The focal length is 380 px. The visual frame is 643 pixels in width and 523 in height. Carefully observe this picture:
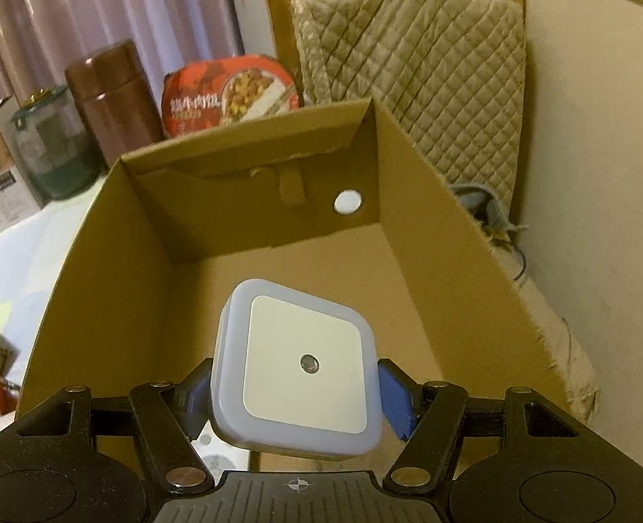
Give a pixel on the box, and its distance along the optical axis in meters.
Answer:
[62, 304], 0.174 meters

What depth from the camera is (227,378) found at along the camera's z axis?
0.104 m

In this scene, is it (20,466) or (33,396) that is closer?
(20,466)

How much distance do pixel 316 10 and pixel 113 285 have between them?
17.96 inches

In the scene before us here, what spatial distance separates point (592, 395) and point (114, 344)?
0.726 meters

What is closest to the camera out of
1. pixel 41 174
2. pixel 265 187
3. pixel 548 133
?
pixel 265 187

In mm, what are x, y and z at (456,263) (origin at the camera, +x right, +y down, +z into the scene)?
(70, 1, 191)

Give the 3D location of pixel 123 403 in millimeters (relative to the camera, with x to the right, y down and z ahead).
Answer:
(-49, 35, 82)

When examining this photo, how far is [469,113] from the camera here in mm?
608

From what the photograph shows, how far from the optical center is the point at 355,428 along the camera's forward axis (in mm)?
112

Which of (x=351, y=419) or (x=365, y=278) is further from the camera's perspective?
(x=365, y=278)

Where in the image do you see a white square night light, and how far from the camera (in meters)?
(304, 360), 0.120 meters

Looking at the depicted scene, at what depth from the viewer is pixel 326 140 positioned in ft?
0.953

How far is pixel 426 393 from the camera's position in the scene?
0.098 metres

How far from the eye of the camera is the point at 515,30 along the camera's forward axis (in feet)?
1.709

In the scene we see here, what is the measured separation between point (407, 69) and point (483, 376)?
51.3cm

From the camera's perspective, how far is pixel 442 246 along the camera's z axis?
0.207m

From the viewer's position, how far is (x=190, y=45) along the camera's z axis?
1.162m

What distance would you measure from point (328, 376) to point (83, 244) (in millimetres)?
181
